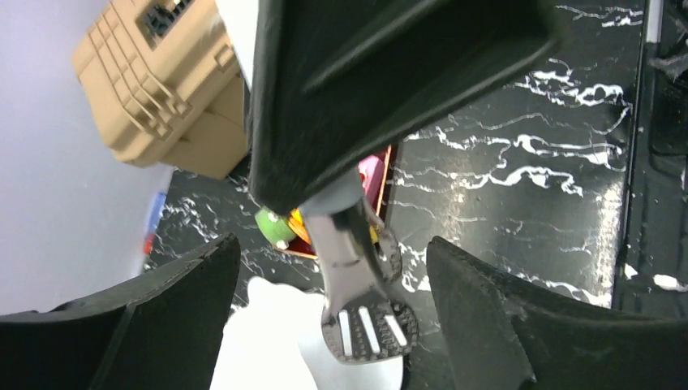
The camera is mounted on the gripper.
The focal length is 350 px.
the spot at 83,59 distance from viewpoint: 49.2 cm
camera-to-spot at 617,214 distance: 36.6 cm
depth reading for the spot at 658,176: 36.0 cm
